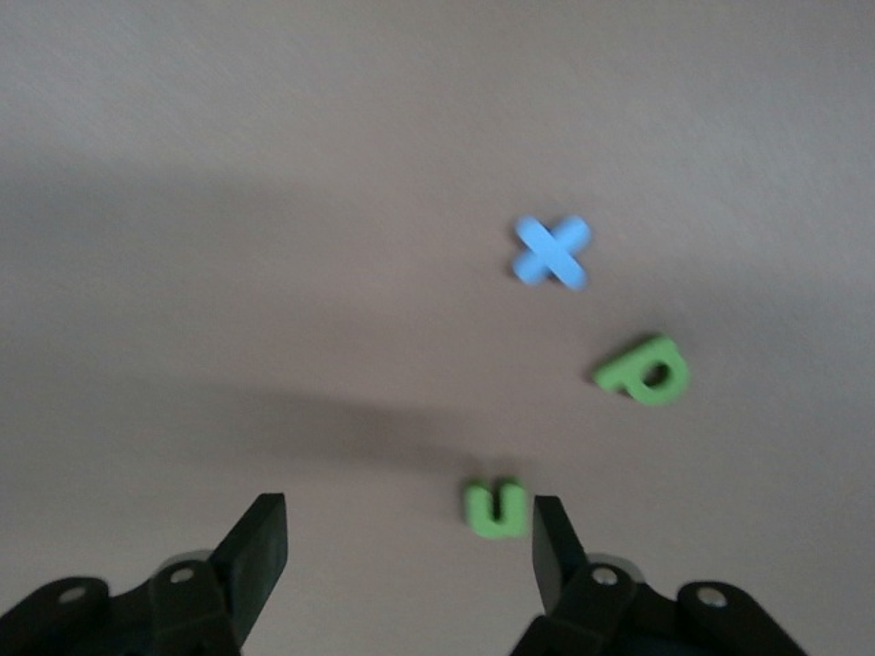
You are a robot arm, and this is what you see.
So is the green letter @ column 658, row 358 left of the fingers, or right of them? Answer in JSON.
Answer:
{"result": "right"}
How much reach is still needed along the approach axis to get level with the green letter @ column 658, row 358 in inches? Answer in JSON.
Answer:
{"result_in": 1.5}
